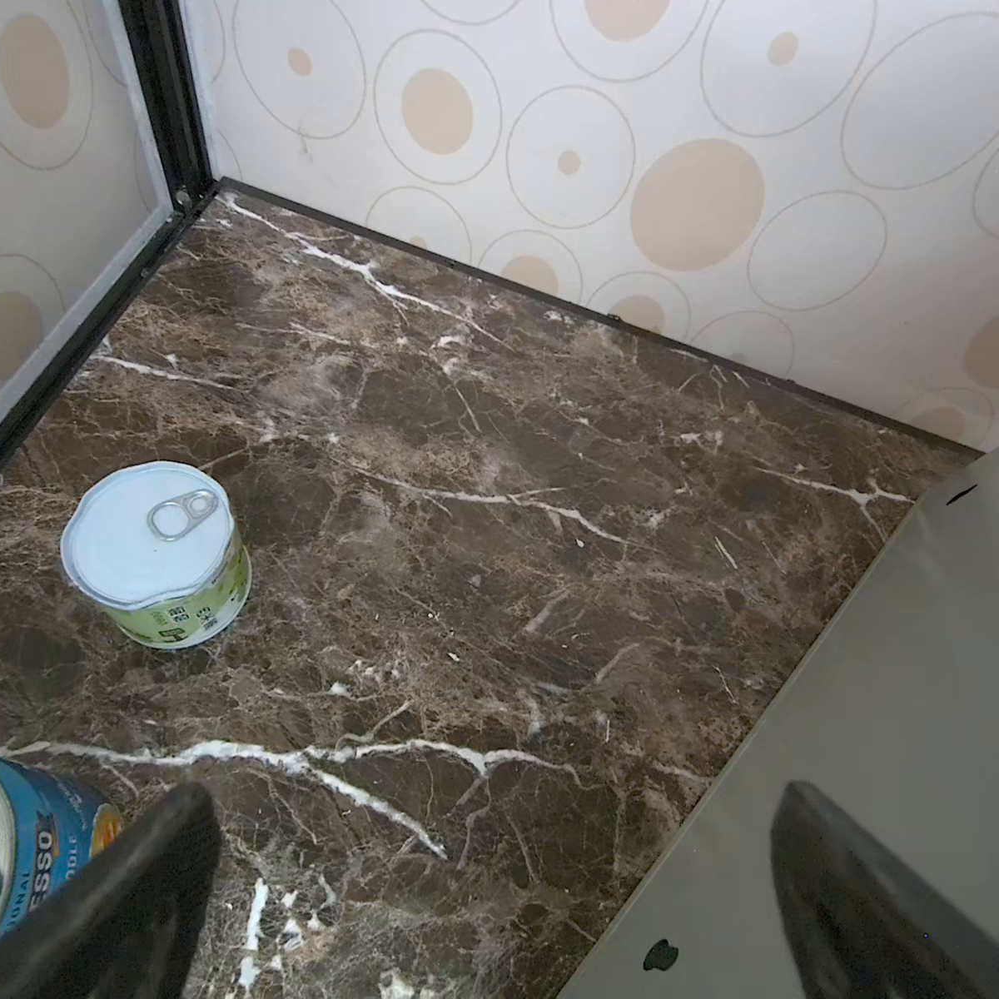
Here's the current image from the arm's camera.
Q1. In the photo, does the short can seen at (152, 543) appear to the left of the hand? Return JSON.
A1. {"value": true}

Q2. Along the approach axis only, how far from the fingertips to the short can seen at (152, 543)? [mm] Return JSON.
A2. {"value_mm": 177}

